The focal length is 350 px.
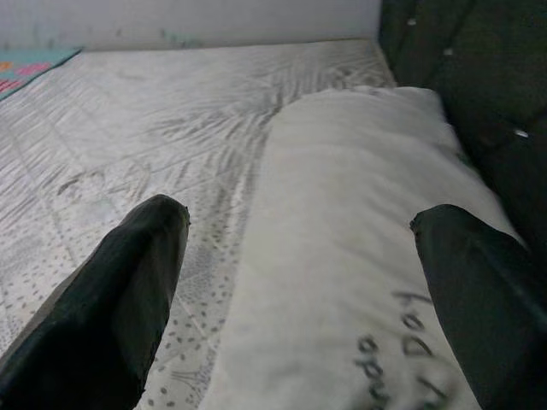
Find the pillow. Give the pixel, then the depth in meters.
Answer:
(359,239), 0.337 meters

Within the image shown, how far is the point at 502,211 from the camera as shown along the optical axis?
361mm

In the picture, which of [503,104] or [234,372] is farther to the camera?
[503,104]

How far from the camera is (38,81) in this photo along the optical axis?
1.199 metres

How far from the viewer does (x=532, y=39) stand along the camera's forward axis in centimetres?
38.7

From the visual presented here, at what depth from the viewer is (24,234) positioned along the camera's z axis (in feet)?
1.986

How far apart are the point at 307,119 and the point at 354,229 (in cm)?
26.0

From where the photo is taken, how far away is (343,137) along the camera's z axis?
0.465 metres

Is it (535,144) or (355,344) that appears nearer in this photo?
(355,344)

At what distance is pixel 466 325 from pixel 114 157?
815 mm

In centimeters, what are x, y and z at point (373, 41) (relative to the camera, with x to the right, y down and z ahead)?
(35.7, -57.2, 123.0)

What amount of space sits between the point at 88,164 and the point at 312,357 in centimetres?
67.8

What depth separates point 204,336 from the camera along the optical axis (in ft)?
1.442

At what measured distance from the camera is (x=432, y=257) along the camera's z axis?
0.094 m

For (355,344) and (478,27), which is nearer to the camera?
(355,344)

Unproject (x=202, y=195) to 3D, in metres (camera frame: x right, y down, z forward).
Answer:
(-0.132, -0.014, 0.658)

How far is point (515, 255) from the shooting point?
7.0 cm

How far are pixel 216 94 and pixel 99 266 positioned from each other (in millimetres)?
1004
